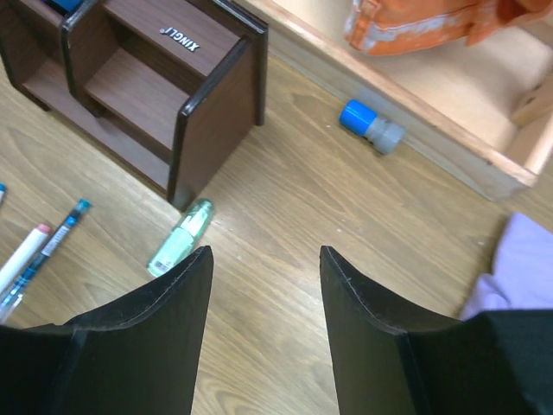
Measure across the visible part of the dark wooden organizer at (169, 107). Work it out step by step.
Actual size ≈ 22.8 cm
Opposite edges: (37, 104), (263, 104)
Size in pixels = 263 - 37 = 226 px
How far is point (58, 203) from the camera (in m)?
0.326
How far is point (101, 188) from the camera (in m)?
0.333
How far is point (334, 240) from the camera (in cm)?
34.1
